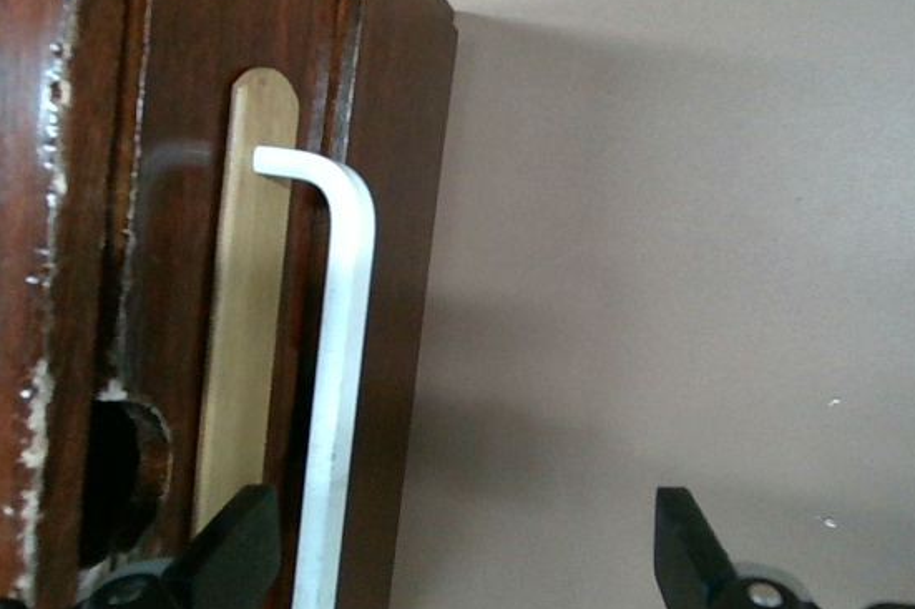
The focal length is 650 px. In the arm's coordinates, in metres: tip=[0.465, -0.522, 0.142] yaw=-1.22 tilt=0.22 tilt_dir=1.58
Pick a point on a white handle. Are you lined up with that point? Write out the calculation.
White handle: at (352, 233)
Going straight down, the gripper lands at: (551, 400)
Offset right in the image ≈ -0.029 m
Offset up in the image ≈ 0.075 m
Image right, in the arm's axes = (cos(yaw), sin(yaw)) = (cos(-1.22), sin(-1.22)) = (0.344, -0.939)
Image up, in the arm's axes = (-sin(yaw), cos(yaw)) = (0.939, 0.344)
Move = offset right × image right + offset up × image up = -0.029 × (0.344, -0.939) + 0.075 × (0.939, 0.344) = (0.060, 0.053) m
Goal = tip + move = (0.465, -0.522) + (0.060, 0.053) = (0.525, -0.469) m
Distance to move = √(0.060² + 0.053²) = 0.080 m
Lined up (within 0.02 m)? 0.080 ≥ 0.02, so no
